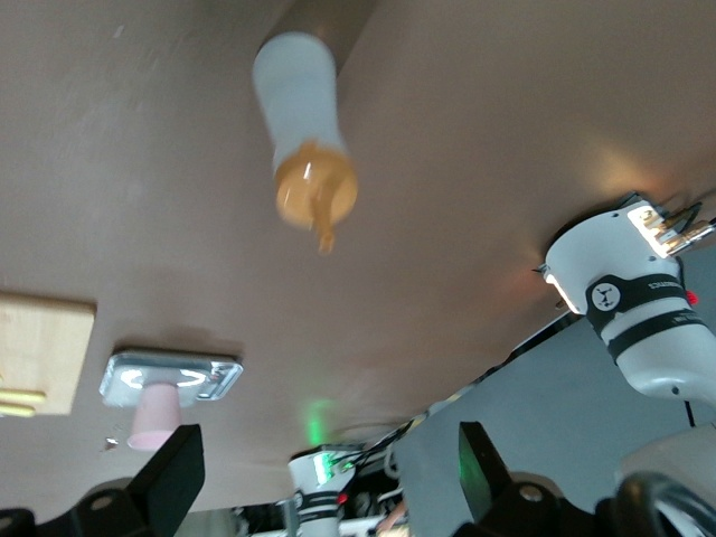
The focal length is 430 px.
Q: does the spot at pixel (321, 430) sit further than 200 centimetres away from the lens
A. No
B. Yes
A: A.
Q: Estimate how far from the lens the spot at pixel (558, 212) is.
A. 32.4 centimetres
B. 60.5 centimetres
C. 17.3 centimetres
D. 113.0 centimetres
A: B.
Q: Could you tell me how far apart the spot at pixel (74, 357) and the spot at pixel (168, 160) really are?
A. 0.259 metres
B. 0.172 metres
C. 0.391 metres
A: C.
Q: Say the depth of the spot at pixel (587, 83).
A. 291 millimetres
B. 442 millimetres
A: B.
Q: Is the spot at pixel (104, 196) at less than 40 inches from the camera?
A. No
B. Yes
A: B.
